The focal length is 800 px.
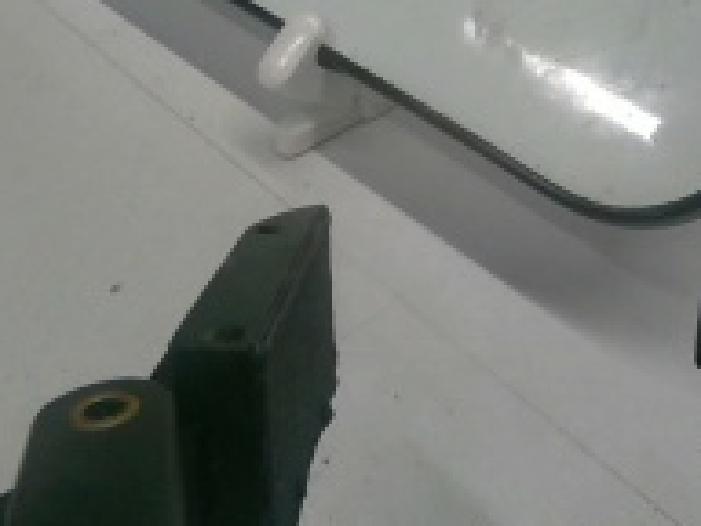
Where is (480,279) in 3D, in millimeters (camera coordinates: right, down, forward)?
(32, 4, 194)

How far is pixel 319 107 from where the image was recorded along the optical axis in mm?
226

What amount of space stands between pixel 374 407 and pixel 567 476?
43mm

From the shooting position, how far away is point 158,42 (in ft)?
0.900

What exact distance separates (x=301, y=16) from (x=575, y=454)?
0.129m

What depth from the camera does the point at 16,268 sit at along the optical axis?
0.210m

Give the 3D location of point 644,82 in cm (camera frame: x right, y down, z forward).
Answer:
(6.3, -3.9, 16.2)

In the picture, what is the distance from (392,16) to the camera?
0.200m

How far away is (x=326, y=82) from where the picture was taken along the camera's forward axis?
0.710 ft

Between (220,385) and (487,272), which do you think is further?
(487,272)

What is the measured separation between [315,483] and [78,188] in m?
0.114

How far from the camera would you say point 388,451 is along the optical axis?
0.166m

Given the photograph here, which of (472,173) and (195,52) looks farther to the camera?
(195,52)

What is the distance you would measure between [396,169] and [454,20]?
4.8cm

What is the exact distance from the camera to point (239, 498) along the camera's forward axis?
0.255 ft

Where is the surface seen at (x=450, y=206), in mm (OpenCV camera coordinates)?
(27, -15, 211)

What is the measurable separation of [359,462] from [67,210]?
0.111m

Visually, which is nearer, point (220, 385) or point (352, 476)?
point (220, 385)

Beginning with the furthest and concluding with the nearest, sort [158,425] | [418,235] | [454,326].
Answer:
[418,235], [454,326], [158,425]

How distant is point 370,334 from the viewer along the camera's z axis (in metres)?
0.186

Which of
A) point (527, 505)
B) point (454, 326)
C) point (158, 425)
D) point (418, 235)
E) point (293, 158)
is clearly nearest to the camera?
point (158, 425)

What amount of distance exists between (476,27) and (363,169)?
2.16 inches

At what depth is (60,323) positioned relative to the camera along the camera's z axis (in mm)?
197
